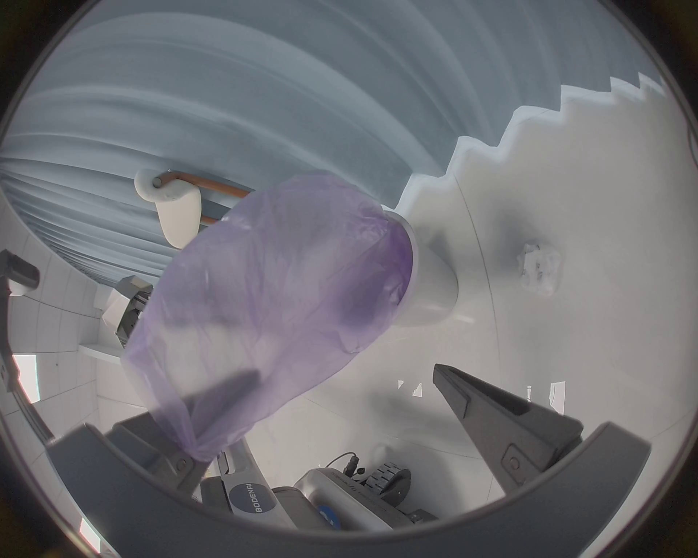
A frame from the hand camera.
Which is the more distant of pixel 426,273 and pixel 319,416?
Pixel 319,416

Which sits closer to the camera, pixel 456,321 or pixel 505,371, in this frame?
Pixel 505,371

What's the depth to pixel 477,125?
33.2 centimetres

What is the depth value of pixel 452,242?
43.5 centimetres

